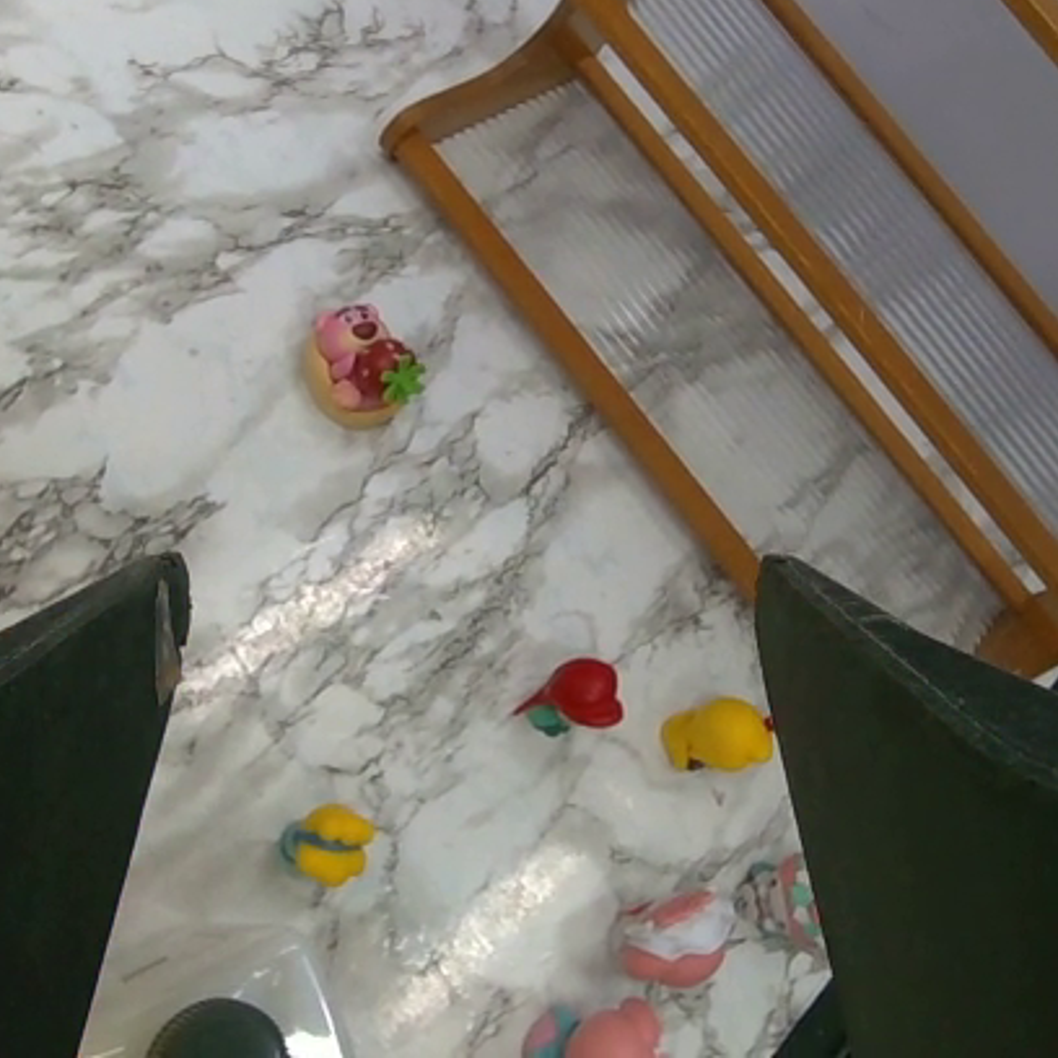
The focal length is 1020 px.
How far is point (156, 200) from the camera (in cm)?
54.0
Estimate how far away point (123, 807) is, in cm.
12.5
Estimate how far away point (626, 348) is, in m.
0.636
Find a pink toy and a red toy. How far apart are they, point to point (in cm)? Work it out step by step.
Pink toy: pixel (672, 942), depth ≈ 44.4 cm
Red toy: pixel (582, 693), depth ≈ 48.2 cm
Offset across the image ≈ 10.8 cm
Depth offset = 48.2 - 44.4 = 3.8 cm
Distance = √(offset across the image² + depth offset²) = √(10.8² + 3.8²) = 11.4 cm
